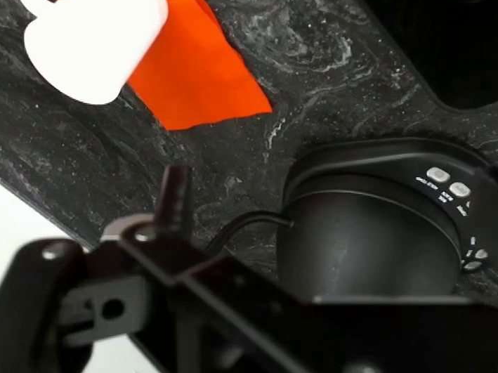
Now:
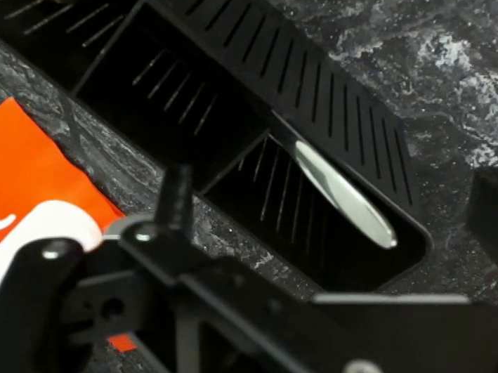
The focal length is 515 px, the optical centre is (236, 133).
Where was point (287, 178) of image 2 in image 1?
out of view
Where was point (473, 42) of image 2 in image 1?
out of view
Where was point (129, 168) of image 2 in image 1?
out of view
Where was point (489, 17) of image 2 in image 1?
out of view
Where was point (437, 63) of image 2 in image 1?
out of view
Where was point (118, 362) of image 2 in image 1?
[162, 139]
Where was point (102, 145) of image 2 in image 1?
out of view
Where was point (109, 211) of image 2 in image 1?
out of view
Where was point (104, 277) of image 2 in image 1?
on the gripper
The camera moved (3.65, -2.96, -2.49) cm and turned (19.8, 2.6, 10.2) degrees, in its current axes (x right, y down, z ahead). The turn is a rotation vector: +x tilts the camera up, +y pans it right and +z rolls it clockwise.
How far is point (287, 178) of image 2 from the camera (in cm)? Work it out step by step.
In image 1: out of view, so can't triangulate
Depth by eye: about 29.0 cm
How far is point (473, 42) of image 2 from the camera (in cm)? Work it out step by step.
In image 1: out of view, so can't triangulate
Depth by eye: about 28.6 cm
